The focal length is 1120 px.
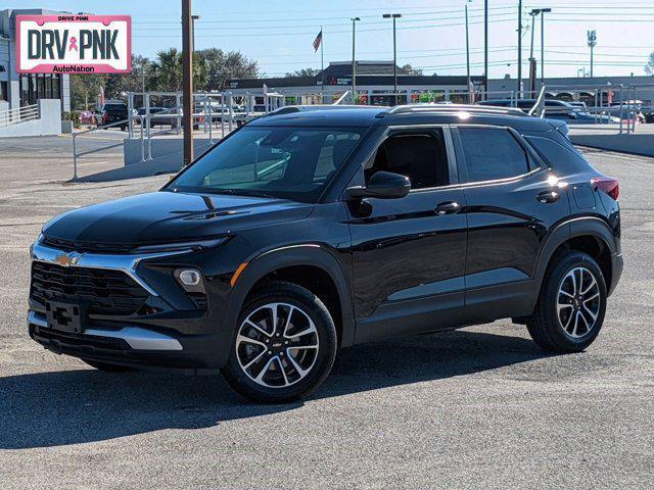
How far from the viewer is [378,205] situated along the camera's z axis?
22.5ft

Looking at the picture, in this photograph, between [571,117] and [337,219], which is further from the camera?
[571,117]

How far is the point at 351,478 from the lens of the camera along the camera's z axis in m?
5.18

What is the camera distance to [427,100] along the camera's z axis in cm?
4966

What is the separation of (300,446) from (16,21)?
69.5 m

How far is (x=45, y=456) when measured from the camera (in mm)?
5504

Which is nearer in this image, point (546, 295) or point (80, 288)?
point (80, 288)

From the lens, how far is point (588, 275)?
26.5 feet

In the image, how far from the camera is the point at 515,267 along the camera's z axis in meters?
7.62

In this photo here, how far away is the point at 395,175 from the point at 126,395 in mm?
2110

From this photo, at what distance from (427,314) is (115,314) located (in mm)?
2053

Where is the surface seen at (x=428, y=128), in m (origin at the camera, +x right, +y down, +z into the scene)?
(0.67, -0.77, 7.41)

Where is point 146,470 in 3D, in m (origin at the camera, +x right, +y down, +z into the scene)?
(-0.85, 1.06, 5.29)

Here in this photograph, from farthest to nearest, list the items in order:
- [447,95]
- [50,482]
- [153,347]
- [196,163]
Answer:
1. [447,95]
2. [196,163]
3. [153,347]
4. [50,482]

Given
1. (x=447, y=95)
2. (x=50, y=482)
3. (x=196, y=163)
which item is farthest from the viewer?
(x=447, y=95)

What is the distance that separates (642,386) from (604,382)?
24 cm

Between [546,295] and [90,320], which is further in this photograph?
[546,295]

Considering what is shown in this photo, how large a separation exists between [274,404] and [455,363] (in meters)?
1.70

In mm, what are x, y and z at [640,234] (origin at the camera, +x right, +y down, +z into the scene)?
(4292, -147, 15328)

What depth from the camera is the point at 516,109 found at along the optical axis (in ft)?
27.1

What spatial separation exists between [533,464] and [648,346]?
3.15 m

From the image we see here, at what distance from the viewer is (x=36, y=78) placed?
2968 inches

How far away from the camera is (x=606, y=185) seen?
8.31 m
